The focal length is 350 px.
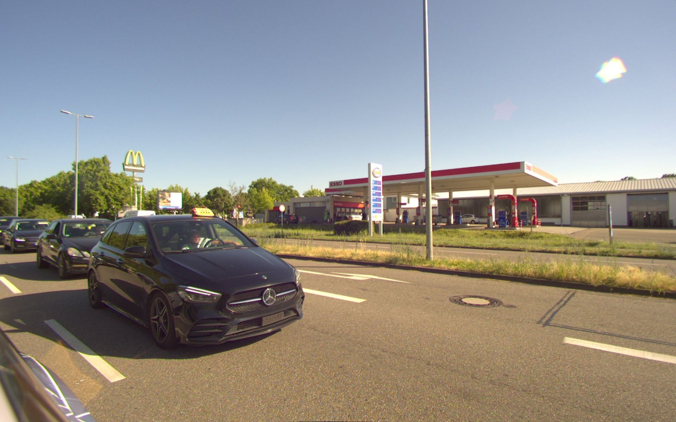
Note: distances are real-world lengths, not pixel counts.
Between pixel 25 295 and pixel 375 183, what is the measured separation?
26.9 metres

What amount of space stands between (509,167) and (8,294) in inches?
1323

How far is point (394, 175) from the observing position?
39.4 meters

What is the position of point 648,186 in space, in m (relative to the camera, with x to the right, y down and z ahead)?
(39.88, -2.84, 44.41)

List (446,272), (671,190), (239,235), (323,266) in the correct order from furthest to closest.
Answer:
(671,190) > (323,266) > (446,272) > (239,235)

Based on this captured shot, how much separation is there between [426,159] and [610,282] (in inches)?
194

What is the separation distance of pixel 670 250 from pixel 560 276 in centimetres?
1264

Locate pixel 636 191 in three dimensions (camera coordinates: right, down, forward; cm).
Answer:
(3735, -220, 4326)

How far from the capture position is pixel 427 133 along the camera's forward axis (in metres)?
9.88

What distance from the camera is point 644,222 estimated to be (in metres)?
43.8

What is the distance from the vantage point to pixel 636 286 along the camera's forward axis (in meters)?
6.54

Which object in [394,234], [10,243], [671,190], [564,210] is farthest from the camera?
[564,210]

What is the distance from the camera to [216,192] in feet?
238

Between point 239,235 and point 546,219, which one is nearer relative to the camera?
point 239,235

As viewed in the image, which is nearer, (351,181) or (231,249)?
(231,249)

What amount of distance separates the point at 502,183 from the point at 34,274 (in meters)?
41.5

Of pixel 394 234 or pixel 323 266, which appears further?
pixel 394 234

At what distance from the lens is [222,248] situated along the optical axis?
19.9 feet

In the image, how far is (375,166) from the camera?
31692 millimetres

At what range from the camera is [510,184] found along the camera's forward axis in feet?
135

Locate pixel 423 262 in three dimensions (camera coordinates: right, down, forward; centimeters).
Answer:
(246, 139, 951)

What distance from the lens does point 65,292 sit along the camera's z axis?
714cm

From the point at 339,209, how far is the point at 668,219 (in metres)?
41.9
